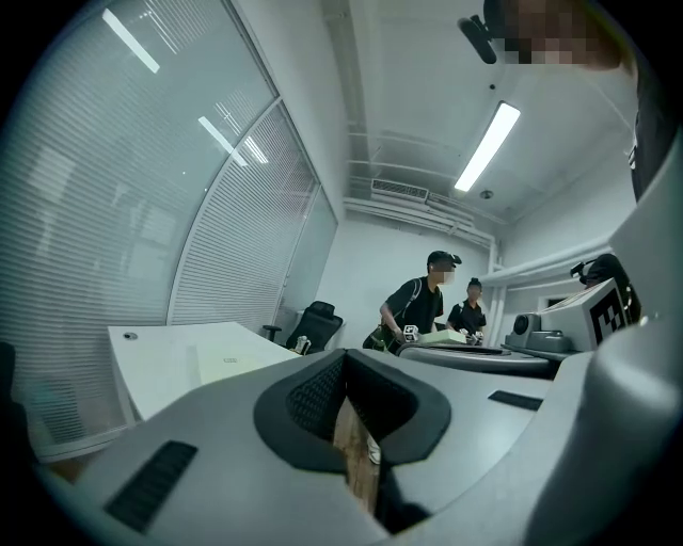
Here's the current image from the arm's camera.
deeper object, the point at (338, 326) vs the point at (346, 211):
The point at (346, 211)
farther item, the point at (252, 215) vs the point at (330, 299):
The point at (330, 299)
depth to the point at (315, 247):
2.14 meters
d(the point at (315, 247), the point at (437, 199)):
2.04 meters
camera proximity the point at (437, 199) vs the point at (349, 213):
The point at (437, 199)
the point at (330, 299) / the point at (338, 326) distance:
0.90 meters
